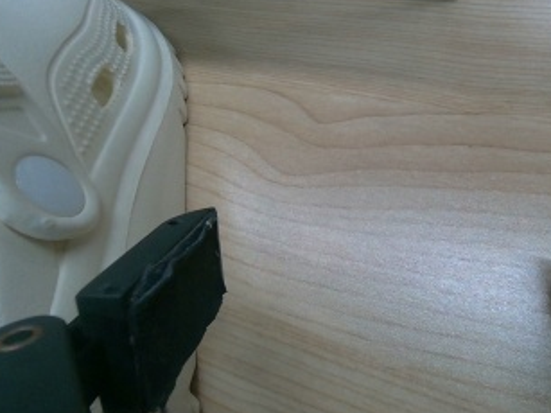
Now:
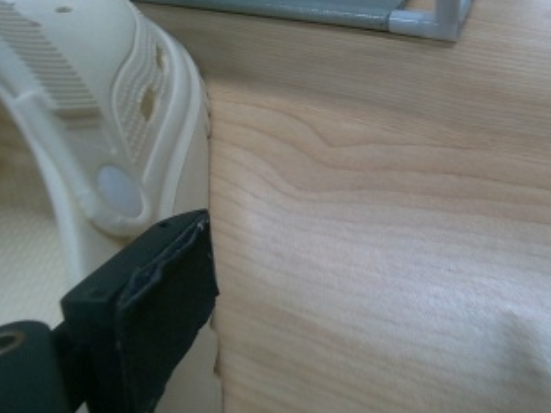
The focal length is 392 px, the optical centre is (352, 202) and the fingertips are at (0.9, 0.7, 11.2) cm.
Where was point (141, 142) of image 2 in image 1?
[91, 129]
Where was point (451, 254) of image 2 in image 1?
[464, 239]
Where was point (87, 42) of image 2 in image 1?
[18, 14]
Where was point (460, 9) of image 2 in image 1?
out of view
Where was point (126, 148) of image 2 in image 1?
[69, 135]
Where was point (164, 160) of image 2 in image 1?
[123, 149]
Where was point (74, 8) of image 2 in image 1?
out of view
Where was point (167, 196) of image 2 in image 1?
[127, 190]
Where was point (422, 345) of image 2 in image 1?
[434, 352]
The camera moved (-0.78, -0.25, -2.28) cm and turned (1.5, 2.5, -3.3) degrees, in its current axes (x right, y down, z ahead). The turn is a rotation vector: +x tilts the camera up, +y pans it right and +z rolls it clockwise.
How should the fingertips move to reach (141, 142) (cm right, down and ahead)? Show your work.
Match in image 1: (91, 129)
Lens distortion: small
Corrected for the turn = (91, 129) rotated by (-1.5, -2.5, 3.3) degrees = (72, 122)
Disparity in x = 72 - 141 = -69 px
Pixels from centre = 72 - 352 = -280 px
Depth = (focal length * move right - pixels from centre * move ahead) / disparity = (392 * (-0.78) - (-280) * (-2.28)) / (-69) = (-305.76 - 638.4) / (-69) = -944.16 / (-69) = 13.7 cm
Right of the camera = (x - centre x) * depth / focal length = (141 - 352) * 13.7 / 392 = -7.4 cm
Down from the camera = (y - centre y) * depth / focal length = (142 - 202) * 13.7 / 392 = -2.1 cm
From the fingertips = (right, down, depth) - fingertips = (-7.4, -2.1, 13.7) - (0.9, 0.7, 11.2) = (-8.3, -2.8, 2.5) cm
Between the fingers? no
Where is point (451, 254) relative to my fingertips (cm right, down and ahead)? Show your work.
Match in image 1: (464, 239)
Lens distortion: small
Corrected for the turn = (464, 239) rotated by (-1.5, -2.5, 3.3) degrees = (443, 255)
Disparity in x = 443 - 451 = -8 px, too small to triangulate
Depth by eye: about 14.1 cm
Right of the camera = (x - centre x) * depth / focal length = (451 - 352) * 14.1 / 392 = 3.6 cm
Down from the camera = (y - centre y) * depth / focal length = (254 - 202) * 14.1 / 392 = 1.9 cm
From the fingertips = (right, down, depth) - fingertips = (3.6, 1.9, 14.1) - (0.9, 0.7, 11.2) = (2.7, 1.2, 2.9) cm
Between the fingers? no
